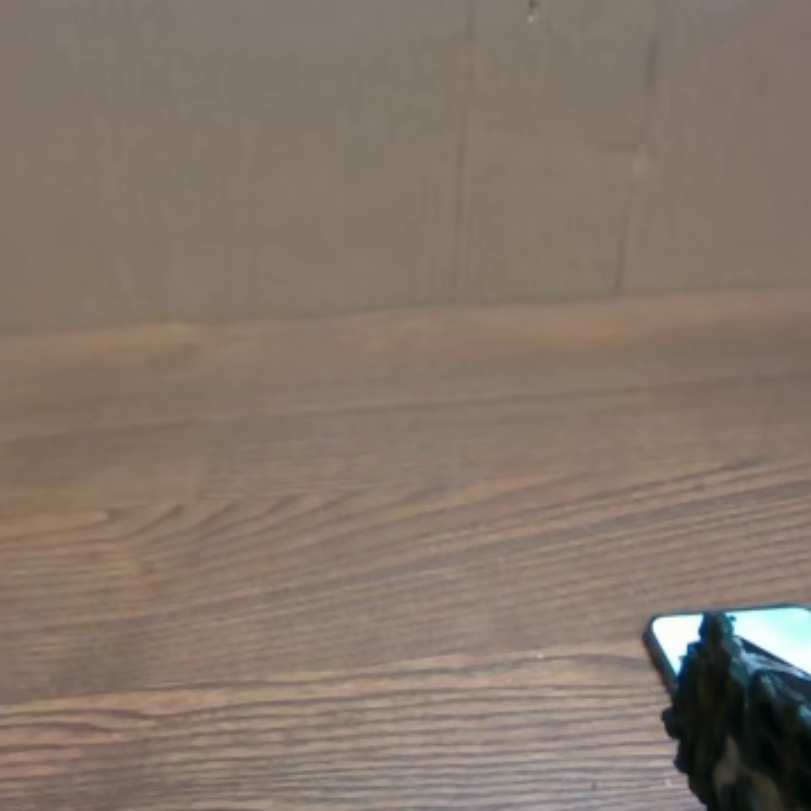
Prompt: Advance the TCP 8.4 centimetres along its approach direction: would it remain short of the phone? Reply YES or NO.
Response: YES

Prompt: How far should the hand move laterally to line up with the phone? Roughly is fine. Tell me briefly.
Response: 18 centimetres to the right.

